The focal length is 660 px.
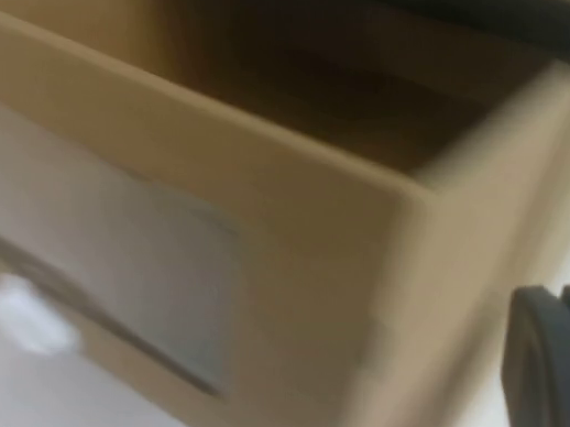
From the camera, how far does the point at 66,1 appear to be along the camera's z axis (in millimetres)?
364

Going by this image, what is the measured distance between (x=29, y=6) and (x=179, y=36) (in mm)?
109

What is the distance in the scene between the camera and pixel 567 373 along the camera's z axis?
0.079m

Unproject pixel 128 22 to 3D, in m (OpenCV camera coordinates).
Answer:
(-0.094, -0.115, 0.404)

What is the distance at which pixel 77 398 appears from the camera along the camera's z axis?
16.65 inches

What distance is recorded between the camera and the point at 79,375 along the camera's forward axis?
1.440 ft

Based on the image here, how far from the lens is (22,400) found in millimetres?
418

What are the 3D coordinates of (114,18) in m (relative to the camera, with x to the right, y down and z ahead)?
(-0.100, -0.115, 0.394)

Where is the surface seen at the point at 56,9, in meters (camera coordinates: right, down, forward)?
(-0.122, -0.110, 0.361)

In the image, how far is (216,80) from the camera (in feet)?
1.487

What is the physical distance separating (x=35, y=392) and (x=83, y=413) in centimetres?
3.6

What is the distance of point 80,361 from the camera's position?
1.474ft

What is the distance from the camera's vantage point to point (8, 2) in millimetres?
338

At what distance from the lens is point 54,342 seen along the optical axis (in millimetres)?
244

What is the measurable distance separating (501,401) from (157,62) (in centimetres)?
32.2

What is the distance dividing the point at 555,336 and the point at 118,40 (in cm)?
36.2
